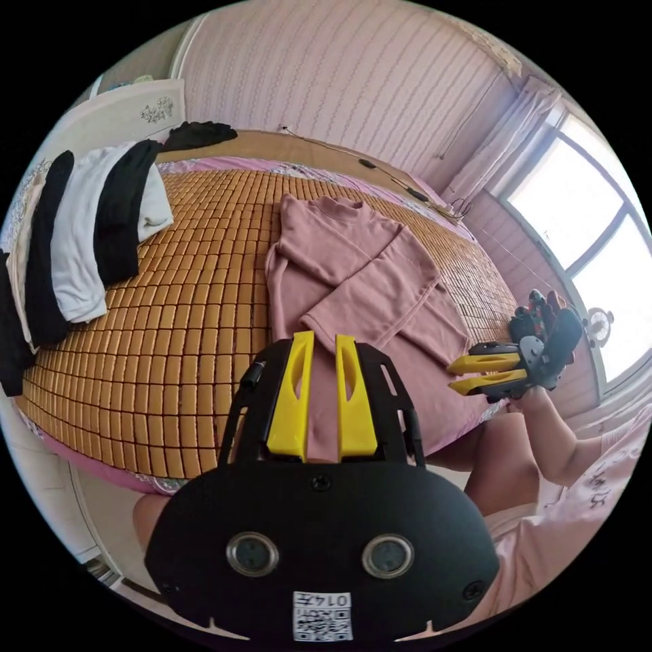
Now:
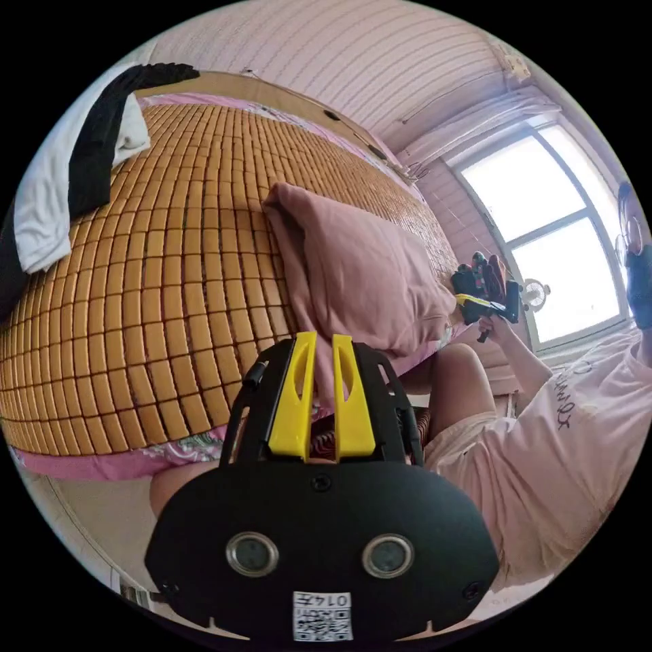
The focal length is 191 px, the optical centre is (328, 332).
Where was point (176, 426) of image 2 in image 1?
[162, 467]
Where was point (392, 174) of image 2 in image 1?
[434, 215]
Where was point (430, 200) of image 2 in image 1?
[480, 237]
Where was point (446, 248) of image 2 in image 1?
[502, 290]
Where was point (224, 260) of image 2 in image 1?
[221, 335]
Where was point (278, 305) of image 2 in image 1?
hidden
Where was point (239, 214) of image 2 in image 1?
[244, 288]
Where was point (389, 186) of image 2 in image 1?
[430, 230]
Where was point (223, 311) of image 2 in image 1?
[213, 384]
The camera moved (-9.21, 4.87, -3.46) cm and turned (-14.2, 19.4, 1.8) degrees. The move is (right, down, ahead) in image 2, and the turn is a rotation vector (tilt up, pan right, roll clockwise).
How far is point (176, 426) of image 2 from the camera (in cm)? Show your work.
In image 1: (162, 467)
Lens distortion: too large to triangulate
Depth by eye ~ 13.9 cm
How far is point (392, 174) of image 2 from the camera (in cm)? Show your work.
In image 1: (434, 215)
Lens distortion: too large to triangulate
Depth by eye ~ 87.7 cm
